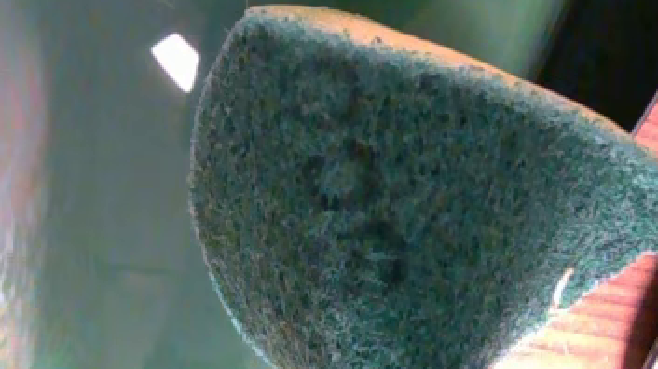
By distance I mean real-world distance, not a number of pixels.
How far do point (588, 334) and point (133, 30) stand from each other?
174 millimetres

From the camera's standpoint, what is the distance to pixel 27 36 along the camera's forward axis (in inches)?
5.27

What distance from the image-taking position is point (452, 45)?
5.45 inches

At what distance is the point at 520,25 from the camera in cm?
13.6

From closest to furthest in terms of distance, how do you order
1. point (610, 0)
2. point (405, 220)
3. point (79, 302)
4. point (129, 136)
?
point (405, 220) → point (610, 0) → point (129, 136) → point (79, 302)

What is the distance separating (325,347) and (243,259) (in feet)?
0.061

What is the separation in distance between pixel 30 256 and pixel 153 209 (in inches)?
1.49

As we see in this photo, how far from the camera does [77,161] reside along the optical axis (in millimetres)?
152

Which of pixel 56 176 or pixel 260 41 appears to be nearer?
pixel 260 41

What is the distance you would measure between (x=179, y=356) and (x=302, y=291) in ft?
0.424

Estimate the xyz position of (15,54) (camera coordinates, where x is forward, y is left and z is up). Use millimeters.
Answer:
(136, 67, 27)

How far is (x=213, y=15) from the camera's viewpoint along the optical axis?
13.3 cm

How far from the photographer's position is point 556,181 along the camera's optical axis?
0.079 meters

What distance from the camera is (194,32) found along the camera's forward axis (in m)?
0.135

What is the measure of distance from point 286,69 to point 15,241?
0.118 meters

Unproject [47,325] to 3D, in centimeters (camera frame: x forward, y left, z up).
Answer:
(18.3, 8.3, -4.2)

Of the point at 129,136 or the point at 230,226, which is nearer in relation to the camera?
the point at 230,226

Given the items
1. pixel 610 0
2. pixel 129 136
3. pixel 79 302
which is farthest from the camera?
pixel 79 302

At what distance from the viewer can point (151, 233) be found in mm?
166

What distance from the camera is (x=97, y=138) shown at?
14.9cm

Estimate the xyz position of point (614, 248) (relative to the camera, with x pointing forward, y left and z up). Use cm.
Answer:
(8.3, -4.1, -0.9)

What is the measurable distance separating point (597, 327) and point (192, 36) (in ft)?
0.536

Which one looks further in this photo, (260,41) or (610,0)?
(610,0)
